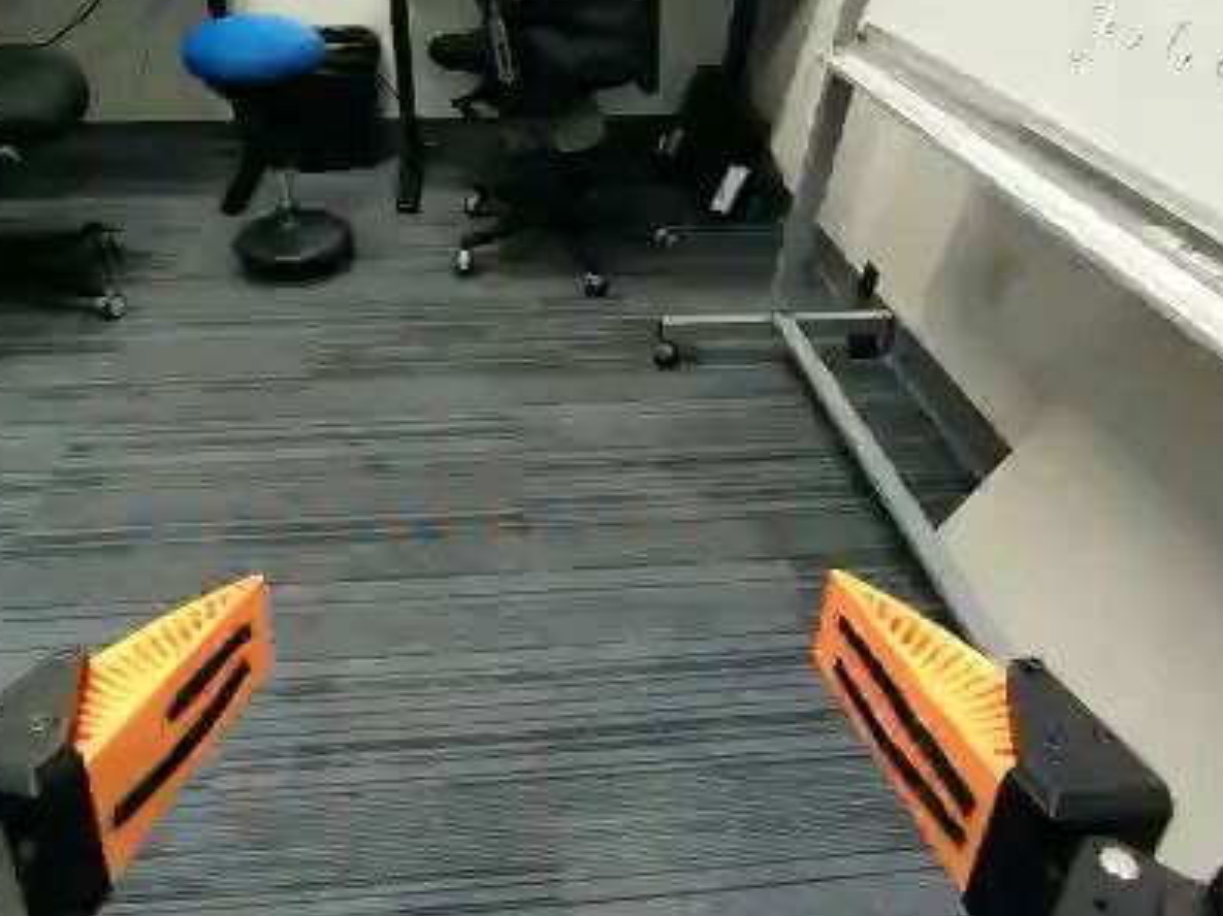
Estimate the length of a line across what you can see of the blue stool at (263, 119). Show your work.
True size: about 60.5 cm
Opposite edges: (250, 17), (285, 277)
Apparent size = sqrt((285 - 250)^2 + (277 - 17)^2) = 262 px
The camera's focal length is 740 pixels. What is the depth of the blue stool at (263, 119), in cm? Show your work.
Depth = focal length * true size / apparent size = 740 * 60.5 / 262 = 170.9 cm
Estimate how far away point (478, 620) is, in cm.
119.3
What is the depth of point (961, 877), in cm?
12.2
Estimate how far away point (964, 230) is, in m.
1.470
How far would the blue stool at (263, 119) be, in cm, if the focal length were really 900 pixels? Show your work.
Depth = focal length * true size / apparent size = 900 * 60.5 / 262 = 207.8 cm
